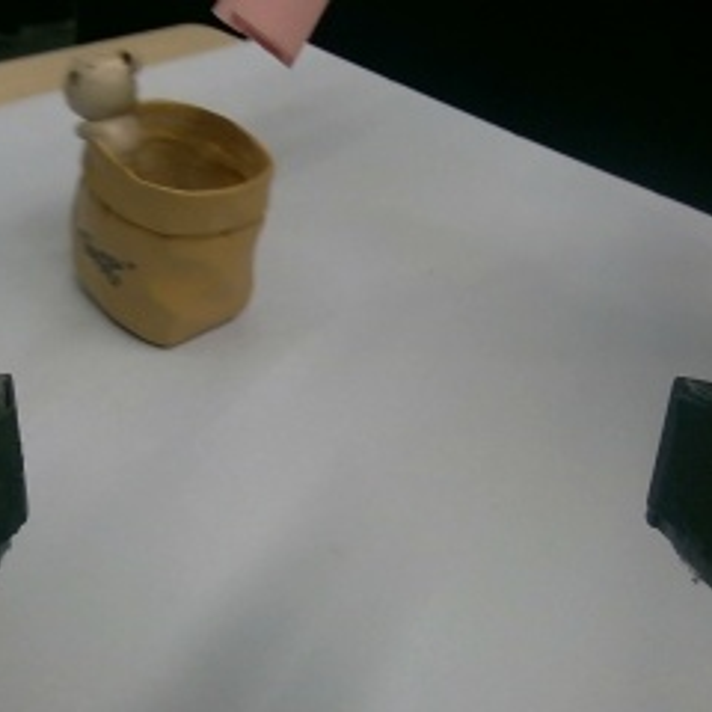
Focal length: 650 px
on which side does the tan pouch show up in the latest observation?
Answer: left
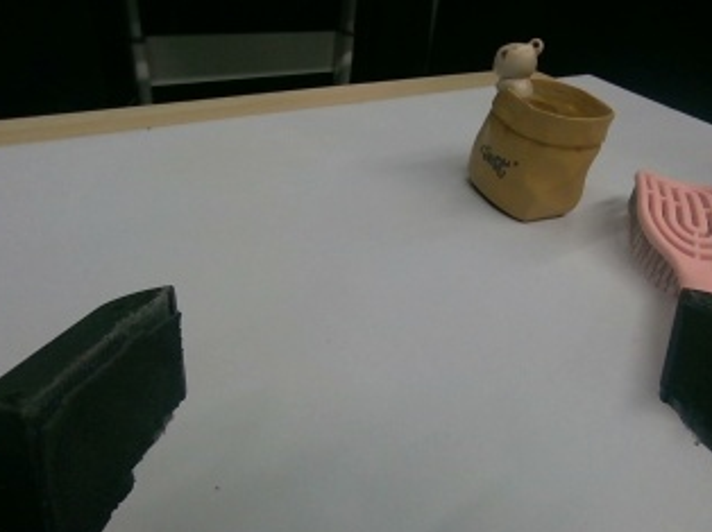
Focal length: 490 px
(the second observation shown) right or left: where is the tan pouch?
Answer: right
